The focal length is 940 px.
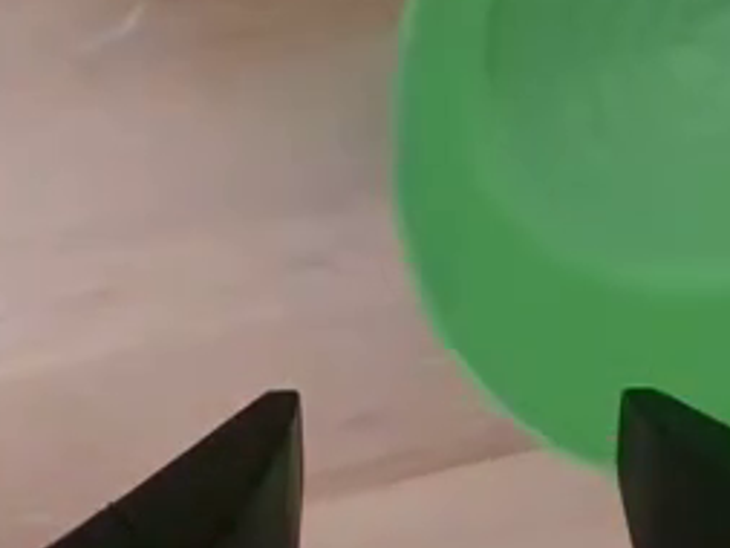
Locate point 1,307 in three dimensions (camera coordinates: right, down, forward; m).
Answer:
(-0.068, 0.006, 0.176)

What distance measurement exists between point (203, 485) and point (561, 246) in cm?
10.3

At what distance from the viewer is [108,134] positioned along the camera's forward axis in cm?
16.1

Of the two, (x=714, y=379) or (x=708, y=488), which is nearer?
(x=708, y=488)

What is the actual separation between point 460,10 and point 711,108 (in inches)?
1.83

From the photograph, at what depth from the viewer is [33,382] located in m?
0.184

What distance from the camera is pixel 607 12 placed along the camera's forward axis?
0.146 metres

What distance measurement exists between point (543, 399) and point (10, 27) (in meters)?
0.105

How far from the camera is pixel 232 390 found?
0.615 ft

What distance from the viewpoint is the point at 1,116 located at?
15.8cm

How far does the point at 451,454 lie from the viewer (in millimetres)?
199

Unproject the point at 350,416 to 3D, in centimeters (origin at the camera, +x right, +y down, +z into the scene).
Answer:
(-0.3, 2.9, 19.2)

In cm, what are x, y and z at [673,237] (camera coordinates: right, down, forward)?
(5.5, -0.6, 16.5)

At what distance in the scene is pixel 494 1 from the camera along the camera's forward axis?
0.147 meters

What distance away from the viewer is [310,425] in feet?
0.632

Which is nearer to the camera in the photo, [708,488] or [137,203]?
[708,488]

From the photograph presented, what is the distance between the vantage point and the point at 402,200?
132mm

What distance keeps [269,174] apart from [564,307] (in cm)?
5.7

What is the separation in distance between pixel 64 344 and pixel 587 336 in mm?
98

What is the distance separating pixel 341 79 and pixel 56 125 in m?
0.049
